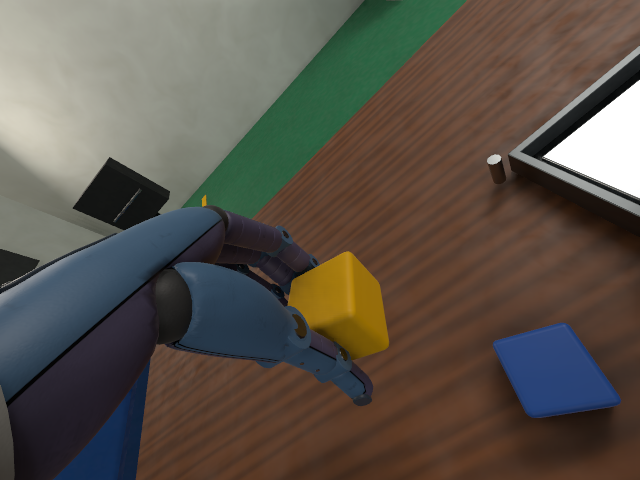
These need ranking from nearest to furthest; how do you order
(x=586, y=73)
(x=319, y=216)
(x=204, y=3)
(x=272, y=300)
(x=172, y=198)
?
(x=272, y=300), (x=586, y=73), (x=319, y=216), (x=204, y=3), (x=172, y=198)

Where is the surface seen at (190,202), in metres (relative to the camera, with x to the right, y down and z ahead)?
(-1.760, -0.510, 3.671)

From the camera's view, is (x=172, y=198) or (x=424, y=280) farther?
(x=172, y=198)

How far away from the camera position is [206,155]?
3505 millimetres

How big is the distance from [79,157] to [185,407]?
3.808 meters

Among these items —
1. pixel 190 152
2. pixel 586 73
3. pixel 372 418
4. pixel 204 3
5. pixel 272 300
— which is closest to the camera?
pixel 272 300

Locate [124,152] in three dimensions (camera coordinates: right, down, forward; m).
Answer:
(-2.299, -1.029, 3.178)

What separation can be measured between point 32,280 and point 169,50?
3.627 metres

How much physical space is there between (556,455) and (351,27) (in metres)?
3.676

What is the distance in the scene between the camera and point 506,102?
0.335 meters

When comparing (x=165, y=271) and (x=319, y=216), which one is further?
(x=319, y=216)

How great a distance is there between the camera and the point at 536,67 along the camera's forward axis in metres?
0.331

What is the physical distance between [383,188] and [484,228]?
0.504 feet

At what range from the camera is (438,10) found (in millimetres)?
2040

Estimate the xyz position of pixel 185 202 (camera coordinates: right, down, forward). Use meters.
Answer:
(-1.893, -0.528, 3.802)

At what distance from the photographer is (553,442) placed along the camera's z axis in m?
0.190

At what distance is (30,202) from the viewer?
3.174 meters

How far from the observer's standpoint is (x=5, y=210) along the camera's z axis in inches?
86.38

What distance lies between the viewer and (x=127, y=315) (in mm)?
64

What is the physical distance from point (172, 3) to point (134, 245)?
11.793ft

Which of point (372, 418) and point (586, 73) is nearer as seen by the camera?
point (372, 418)

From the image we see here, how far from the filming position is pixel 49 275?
0.063 m

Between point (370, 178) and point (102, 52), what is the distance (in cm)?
351.7
